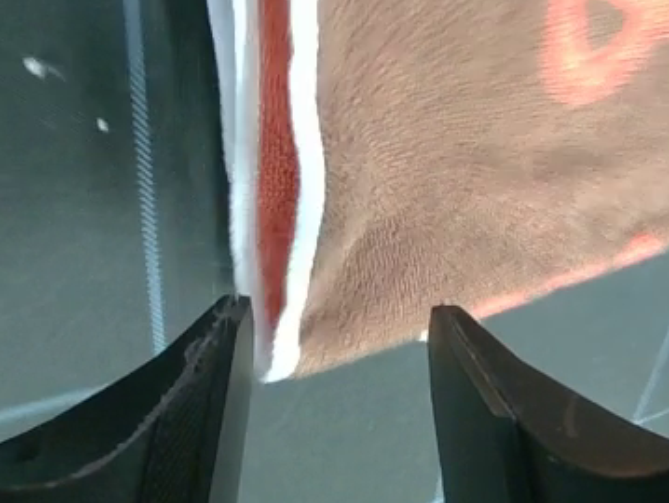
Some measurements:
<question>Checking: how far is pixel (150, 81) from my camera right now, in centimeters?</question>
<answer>15.3</answer>
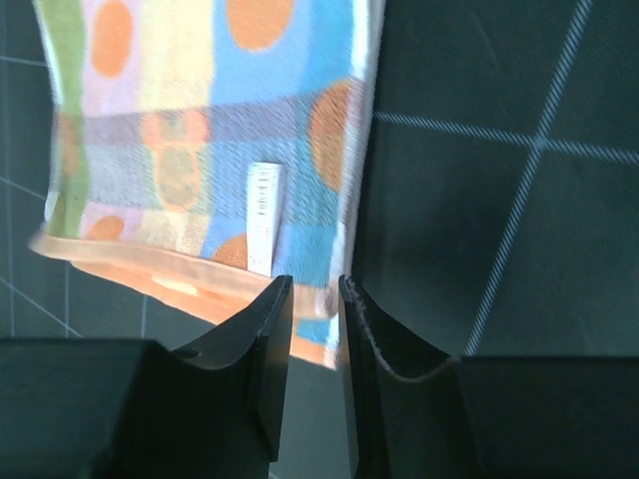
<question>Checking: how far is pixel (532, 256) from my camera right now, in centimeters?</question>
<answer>14.7</answer>
